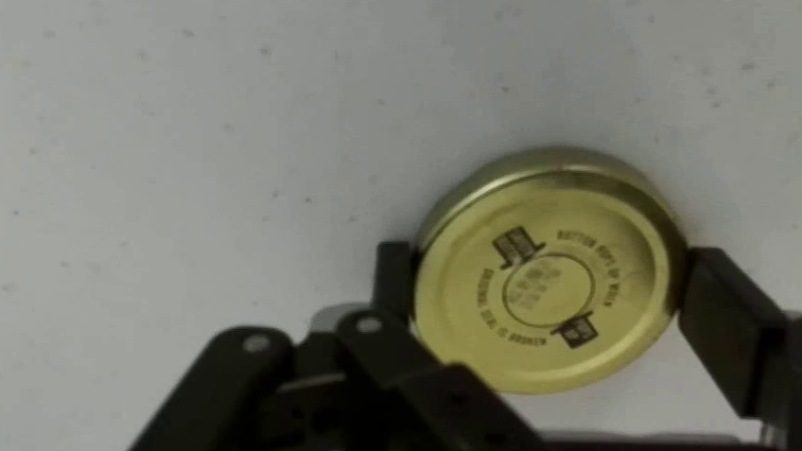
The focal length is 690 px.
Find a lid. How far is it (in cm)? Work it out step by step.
Position in the image: (548, 289)
Opposite edges: (421, 262), (682, 282)
Apparent size = √((682 - 421)² + (282 - 262)²) = 262 px
Actual size ≈ 6.1 cm
Depth = focal length · actual size / apparent size = 690 · 6.1 / 262 = 16.1 cm
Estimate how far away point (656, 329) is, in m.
0.168
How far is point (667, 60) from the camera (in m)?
0.146
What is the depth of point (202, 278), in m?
0.168
